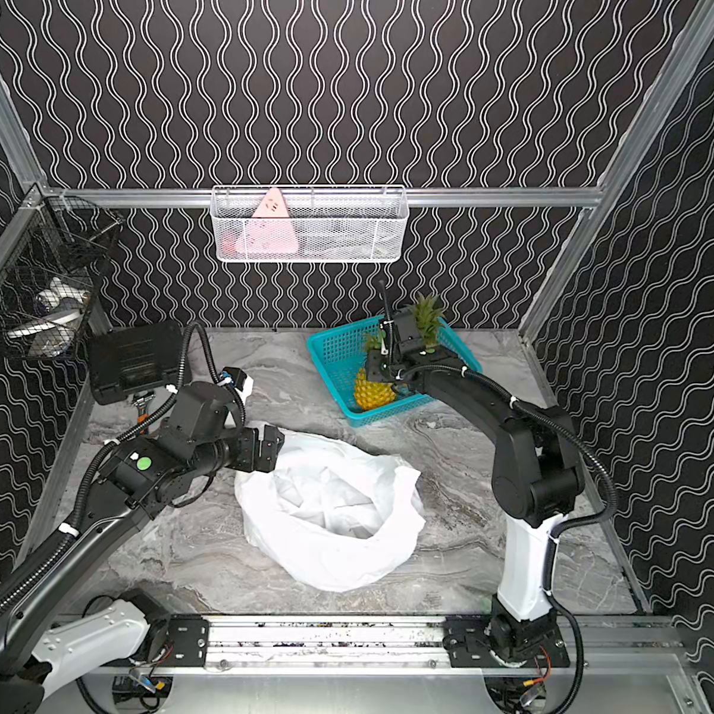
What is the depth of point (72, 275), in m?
0.946
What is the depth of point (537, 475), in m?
0.542
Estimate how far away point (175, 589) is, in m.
0.818
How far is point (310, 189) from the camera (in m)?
0.952
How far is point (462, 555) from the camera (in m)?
0.855
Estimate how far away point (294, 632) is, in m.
0.779
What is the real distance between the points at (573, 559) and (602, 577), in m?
0.052
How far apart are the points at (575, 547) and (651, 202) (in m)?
0.673
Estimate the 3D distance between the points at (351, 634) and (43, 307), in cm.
83.3
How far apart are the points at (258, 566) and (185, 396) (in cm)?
46.7
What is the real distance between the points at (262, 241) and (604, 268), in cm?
74.3
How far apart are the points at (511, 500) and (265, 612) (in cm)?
48.1
